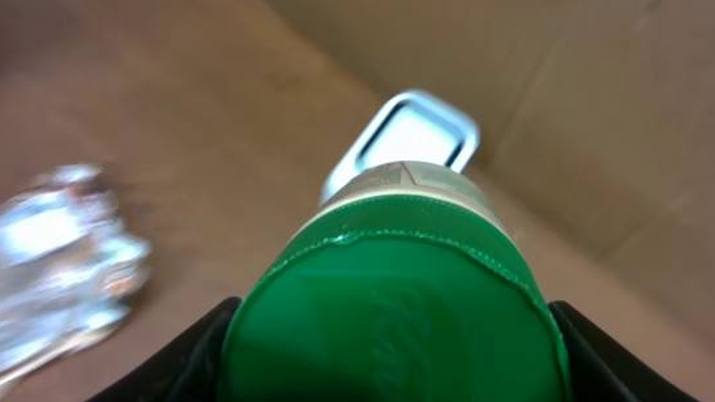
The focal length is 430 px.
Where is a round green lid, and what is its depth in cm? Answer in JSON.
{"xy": [392, 315], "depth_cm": 7.3}
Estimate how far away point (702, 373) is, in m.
0.363
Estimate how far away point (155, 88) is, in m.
0.456
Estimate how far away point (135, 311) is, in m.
0.323
